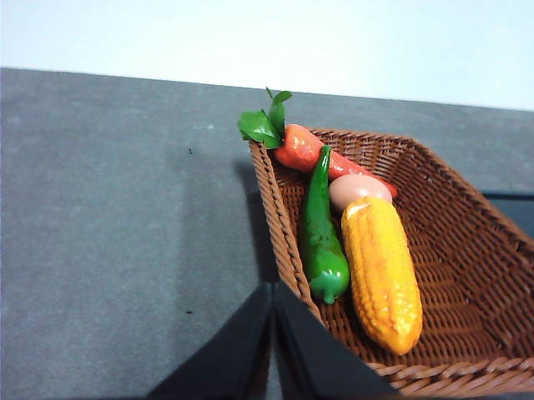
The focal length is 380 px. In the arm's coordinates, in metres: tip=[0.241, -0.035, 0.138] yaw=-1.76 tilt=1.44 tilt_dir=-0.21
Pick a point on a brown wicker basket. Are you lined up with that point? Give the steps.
Brown wicker basket: pixel (468, 250)
Spot straight below the gripper: below the image
Offset right in the image: about 0.175 m
Offset up in the image: about 0.167 m
Image right, in the arm's axes = (cos(yaw), sin(yaw)) = (cos(-1.76), sin(-1.76)) = (-0.188, -0.982)
Image up, in the arm's axes = (-sin(yaw), cos(yaw)) = (0.982, -0.188)
Move = offset right * image right + offset up * image up = 0.175 * (-0.188, -0.982) + 0.167 * (0.982, -0.188) = (0.131, -0.203) m
Goal = tip + move = (0.241, -0.035) + (0.131, -0.203) = (0.372, -0.238) m
Distance to move = sqrt(0.131^2 + (-0.203)^2) = 0.242 m
Lined up (within 0.02 m)? 0.242 >= 0.02, so no
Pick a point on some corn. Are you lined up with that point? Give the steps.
Corn: pixel (381, 274)
Spot straight below the gripper: below the image
Offset right in the image: about 0.079 m
Offset up in the image: about 0.100 m
Image right, in the arm's axes = (cos(yaw), sin(yaw)) = (cos(-1.76), sin(-1.76)) = (-0.188, -0.982)
Image up, in the arm's axes = (-sin(yaw), cos(yaw)) = (0.982, -0.188)
Move = offset right * image right + offset up * image up = 0.079 * (-0.188, -0.982) + 0.100 * (0.982, -0.188) = (0.083, -0.096) m
Goal = tip + move = (0.241, -0.035) + (0.083, -0.096) = (0.324, -0.131) m
Distance to move = sqrt(0.083^2 + (-0.096)^2) = 0.127 m
Lined up (within 0.02 m)? 0.127 >= 0.02, so no
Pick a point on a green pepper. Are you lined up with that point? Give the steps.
Green pepper: pixel (322, 234)
Spot straight below the gripper: below the image
Offset right in the image: about 0.047 m
Offset up in the image: about 0.152 m
Image right, in the arm's axes = (cos(yaw), sin(yaw)) = (cos(-1.76), sin(-1.76)) = (-0.188, -0.982)
Image up, in the arm's axes = (-sin(yaw), cos(yaw)) = (0.982, -0.188)
Move = offset right * image right + offset up * image up = 0.047 * (-0.188, -0.982) + 0.152 * (0.982, -0.188) = (0.140, -0.075) m
Goal = tip + move = (0.241, -0.035) + (0.140, -0.075) = (0.381, -0.110) m
Distance to move = sqrt(0.140^2 + (-0.075)^2) = 0.159 m
Lined up (within 0.02 m)? 0.159 >= 0.02, so no
